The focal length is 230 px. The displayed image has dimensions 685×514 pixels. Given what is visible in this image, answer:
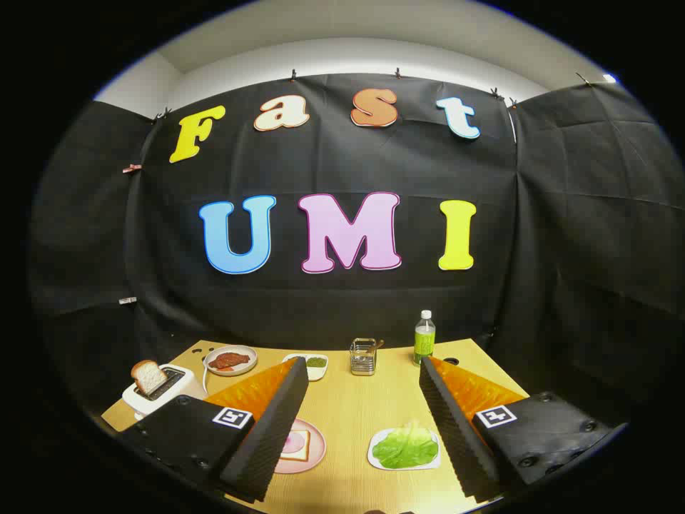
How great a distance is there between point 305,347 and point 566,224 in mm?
1247

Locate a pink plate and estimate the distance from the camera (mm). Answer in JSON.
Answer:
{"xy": [316, 432], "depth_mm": 367}

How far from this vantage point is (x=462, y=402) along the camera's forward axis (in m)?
0.074

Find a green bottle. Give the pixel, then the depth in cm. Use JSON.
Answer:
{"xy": [424, 338], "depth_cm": 61.9}

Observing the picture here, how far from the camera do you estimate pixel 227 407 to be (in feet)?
0.241

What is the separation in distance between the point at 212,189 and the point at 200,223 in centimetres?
17.0

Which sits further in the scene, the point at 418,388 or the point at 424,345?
the point at 424,345

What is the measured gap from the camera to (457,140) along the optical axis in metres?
0.823

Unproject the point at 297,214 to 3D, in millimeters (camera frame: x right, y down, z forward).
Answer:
(-167, -180, 846)

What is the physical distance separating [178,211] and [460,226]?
1222 millimetres

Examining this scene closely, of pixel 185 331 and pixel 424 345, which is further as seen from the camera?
pixel 185 331

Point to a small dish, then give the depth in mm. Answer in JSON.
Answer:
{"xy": [314, 364], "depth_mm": 699}

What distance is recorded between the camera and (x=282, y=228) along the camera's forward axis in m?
0.850

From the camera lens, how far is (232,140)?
825 millimetres

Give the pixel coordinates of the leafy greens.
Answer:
[404, 447]

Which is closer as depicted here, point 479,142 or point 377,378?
point 377,378

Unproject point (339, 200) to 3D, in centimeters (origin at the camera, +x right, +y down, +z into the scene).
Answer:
(-1.5, -23.7, 84.2)

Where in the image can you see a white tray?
(373,451)

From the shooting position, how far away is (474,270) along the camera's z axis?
866mm

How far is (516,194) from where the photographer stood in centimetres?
83.5

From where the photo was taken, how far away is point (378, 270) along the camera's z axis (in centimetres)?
86.1

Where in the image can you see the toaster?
(157, 395)

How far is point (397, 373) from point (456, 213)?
716 millimetres
